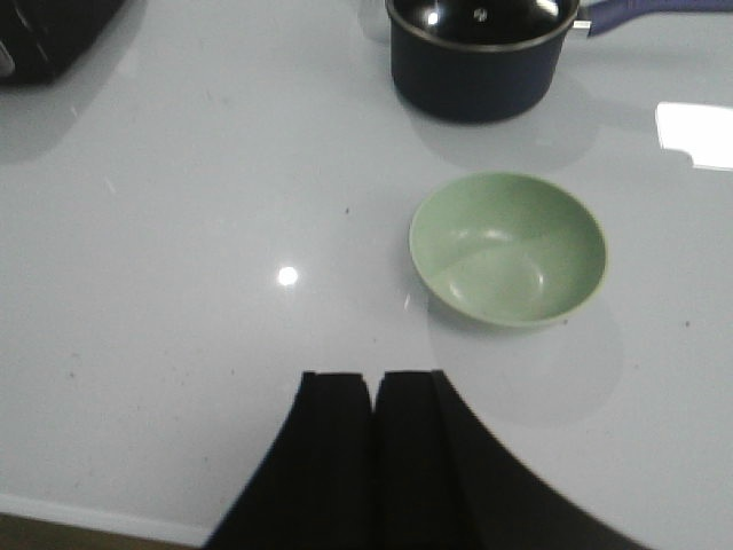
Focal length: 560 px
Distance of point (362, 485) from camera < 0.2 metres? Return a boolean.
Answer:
true
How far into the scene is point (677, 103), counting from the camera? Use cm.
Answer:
~54.7 centimetres
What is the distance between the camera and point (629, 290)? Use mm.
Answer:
~434 millimetres
